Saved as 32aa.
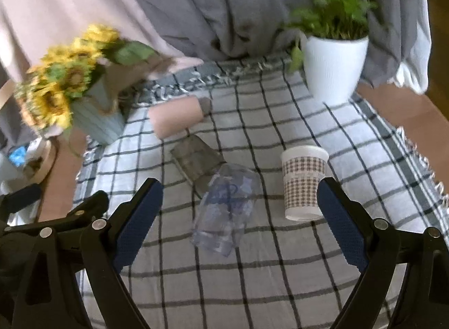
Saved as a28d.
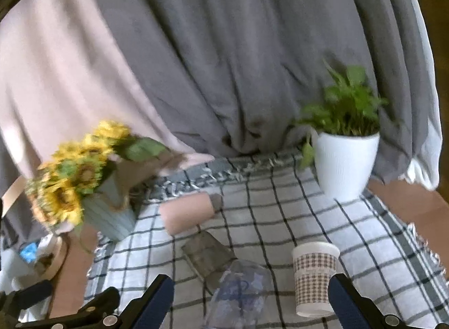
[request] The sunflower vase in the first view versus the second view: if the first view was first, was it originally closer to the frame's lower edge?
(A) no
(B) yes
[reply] A
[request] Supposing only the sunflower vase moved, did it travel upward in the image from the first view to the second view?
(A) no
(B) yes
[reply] A
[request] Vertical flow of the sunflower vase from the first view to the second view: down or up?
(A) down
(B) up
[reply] A
